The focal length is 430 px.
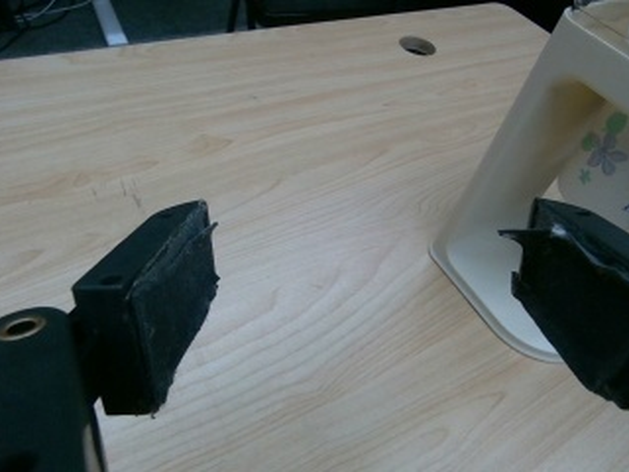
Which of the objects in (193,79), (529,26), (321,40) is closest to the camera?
(193,79)

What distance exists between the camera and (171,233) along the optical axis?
0.087 meters

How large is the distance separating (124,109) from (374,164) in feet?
0.767

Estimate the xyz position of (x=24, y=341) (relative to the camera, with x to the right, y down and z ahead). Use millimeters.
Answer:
(-42, 15, 65)

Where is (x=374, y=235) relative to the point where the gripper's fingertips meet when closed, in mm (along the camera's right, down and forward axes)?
(37, 4, 233)

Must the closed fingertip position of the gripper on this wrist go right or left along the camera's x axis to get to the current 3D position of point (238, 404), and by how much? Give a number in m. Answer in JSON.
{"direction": "left", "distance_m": 0.055}

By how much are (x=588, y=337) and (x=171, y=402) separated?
0.226 metres

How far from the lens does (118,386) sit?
76 mm

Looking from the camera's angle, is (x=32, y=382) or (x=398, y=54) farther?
(x=398, y=54)

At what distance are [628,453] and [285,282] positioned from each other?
0.804 ft

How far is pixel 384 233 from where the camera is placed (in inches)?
13.51

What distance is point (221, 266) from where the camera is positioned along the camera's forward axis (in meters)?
0.306

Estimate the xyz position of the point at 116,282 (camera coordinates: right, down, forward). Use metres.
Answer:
(-0.032, 0.008, 0.072)

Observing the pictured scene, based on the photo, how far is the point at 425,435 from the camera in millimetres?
248

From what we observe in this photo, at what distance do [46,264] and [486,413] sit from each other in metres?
0.301

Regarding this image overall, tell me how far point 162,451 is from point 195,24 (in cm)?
191.5

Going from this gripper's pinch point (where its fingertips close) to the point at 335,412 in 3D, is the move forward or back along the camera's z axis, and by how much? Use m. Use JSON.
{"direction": "forward", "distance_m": 0.144}

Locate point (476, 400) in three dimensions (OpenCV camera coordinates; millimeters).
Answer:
(104, 105, 265)

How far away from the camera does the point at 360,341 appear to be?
0.281 m

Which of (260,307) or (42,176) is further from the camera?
(42,176)

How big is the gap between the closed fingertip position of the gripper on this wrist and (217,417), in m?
0.185

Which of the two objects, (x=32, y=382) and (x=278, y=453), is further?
(x=278, y=453)

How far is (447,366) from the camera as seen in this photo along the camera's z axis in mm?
277

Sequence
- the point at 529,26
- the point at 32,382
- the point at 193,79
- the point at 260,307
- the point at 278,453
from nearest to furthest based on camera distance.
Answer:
the point at 32,382 → the point at 278,453 → the point at 260,307 → the point at 193,79 → the point at 529,26

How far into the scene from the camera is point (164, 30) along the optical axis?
1.745 m

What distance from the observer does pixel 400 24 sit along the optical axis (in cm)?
58.4

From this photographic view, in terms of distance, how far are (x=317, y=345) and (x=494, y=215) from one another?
0.157 m
